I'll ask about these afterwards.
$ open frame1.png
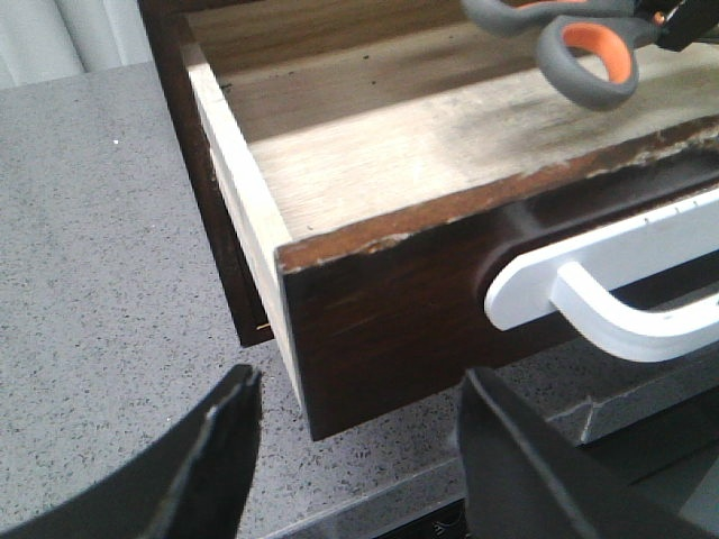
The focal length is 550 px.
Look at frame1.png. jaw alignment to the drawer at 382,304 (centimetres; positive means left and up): -0.6, 0.9
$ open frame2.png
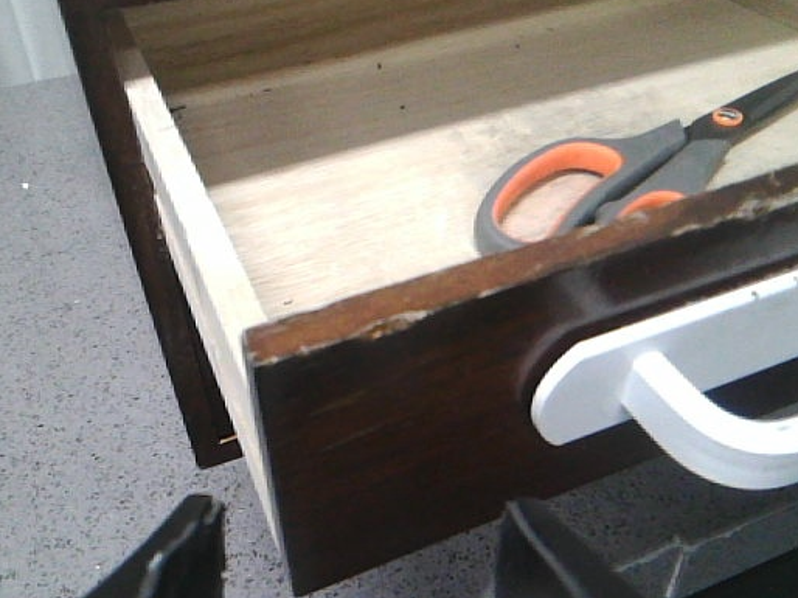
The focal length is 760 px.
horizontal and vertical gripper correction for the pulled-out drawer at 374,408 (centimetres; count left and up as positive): -0.3, 1.0
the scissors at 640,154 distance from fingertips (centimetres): 22.0
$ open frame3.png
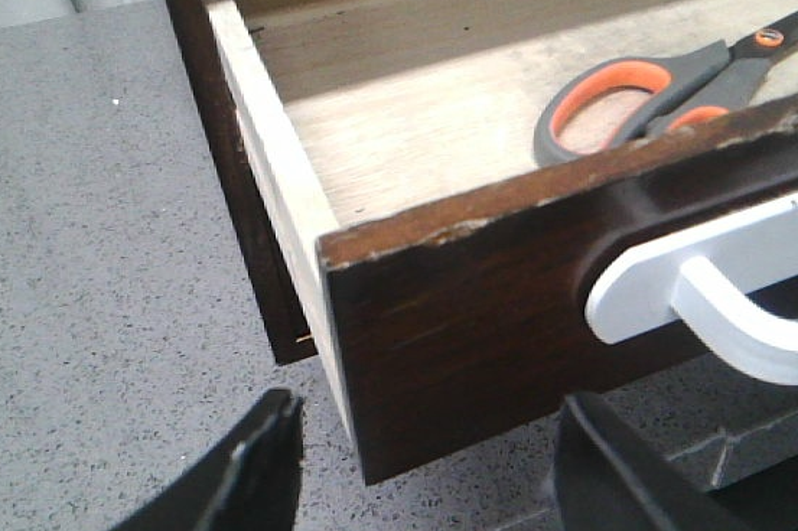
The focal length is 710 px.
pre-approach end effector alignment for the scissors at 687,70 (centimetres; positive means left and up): -10.6, 3.4
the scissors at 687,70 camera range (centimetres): 28.6
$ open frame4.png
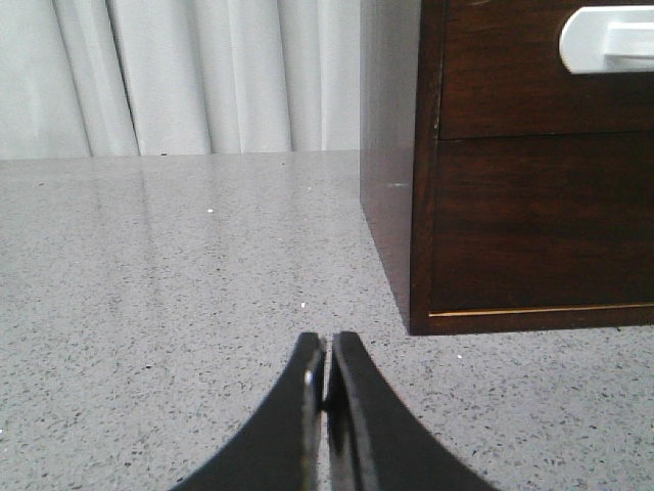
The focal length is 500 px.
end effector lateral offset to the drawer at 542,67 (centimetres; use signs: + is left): -10.8
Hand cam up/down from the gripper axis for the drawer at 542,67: up
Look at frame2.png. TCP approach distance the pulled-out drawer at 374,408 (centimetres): 2.8
